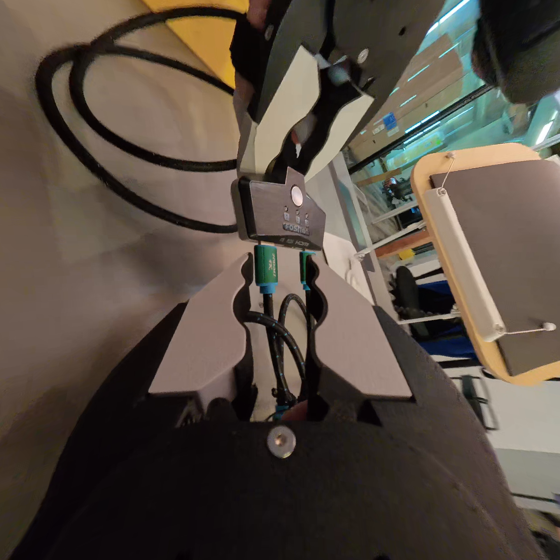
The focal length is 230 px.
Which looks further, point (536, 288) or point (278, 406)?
point (536, 288)

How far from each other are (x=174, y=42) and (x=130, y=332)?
0.318 meters

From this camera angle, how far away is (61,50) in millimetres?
156

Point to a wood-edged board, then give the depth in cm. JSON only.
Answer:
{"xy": [484, 257], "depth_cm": 32.0}

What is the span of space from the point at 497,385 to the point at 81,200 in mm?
4913

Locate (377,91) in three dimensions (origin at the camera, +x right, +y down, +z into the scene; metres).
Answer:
(0.064, -0.124, 0.155)

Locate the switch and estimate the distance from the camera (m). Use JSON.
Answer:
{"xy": [272, 212], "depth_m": 0.156}

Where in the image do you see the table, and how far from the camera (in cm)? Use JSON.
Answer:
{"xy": [60, 303], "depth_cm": 12.0}

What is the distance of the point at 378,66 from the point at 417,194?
0.256 metres

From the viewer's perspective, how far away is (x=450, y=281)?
1.056ft

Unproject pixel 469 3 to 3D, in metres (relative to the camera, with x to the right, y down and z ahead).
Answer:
(3.445, -5.020, 4.273)

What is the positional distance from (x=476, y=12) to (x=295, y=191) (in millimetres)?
7226

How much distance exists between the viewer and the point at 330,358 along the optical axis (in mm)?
72

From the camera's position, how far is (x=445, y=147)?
15.831ft

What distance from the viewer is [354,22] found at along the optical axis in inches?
4.37

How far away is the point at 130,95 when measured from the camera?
0.193 metres

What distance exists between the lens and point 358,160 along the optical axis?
12.719 ft

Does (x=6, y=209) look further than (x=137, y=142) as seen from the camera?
No

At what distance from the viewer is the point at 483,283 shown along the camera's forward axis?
0.961ft

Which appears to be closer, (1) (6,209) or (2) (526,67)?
(2) (526,67)
